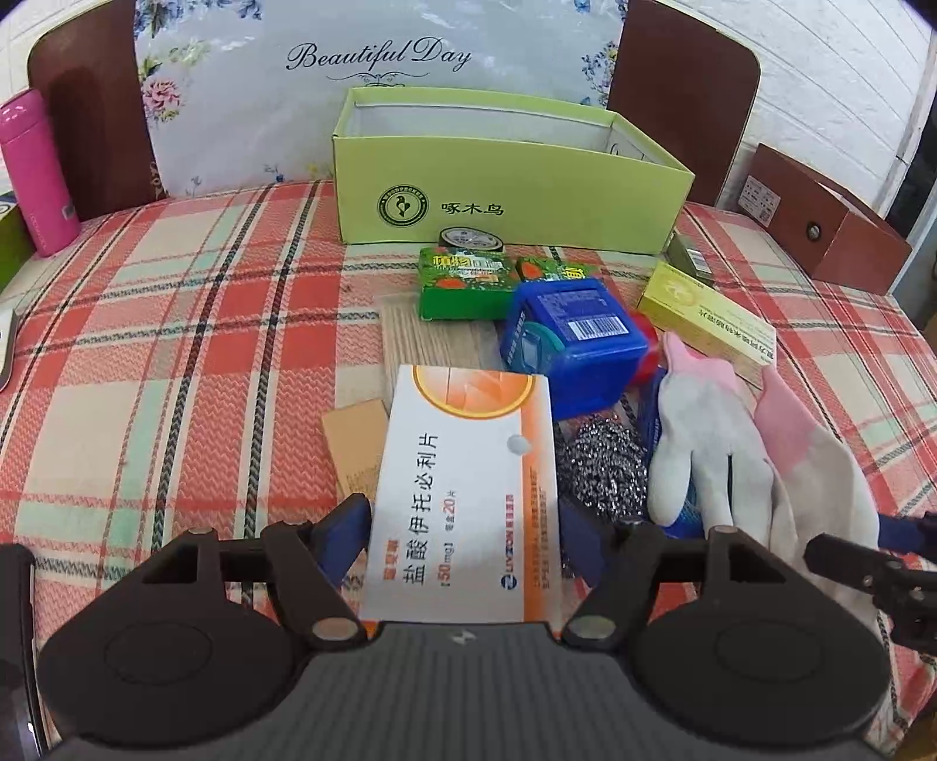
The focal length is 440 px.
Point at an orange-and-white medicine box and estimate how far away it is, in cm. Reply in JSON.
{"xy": [467, 527], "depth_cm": 13.8}
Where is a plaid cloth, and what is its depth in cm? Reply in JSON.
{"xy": [187, 345], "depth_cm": 23.1}
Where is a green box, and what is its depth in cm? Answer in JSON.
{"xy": [532, 170], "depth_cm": 27.3}
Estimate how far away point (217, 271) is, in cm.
27.4
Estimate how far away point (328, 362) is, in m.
0.236
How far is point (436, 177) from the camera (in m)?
0.269
